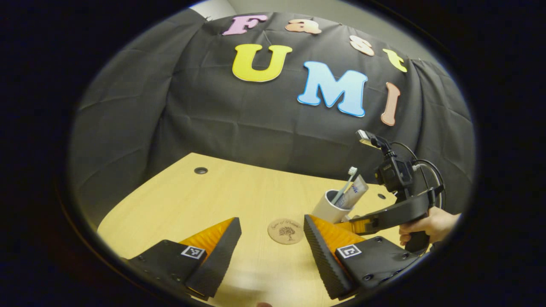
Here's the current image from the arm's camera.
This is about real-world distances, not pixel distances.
the spot at 310,135–the spot at 310,158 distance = 0.166 meters
the spot at 282,96 z-depth = 0.715 meters
the spot at 310,158 z distance from camera = 0.828 meters
camera depth of the spot at 213,137 = 0.790 meters
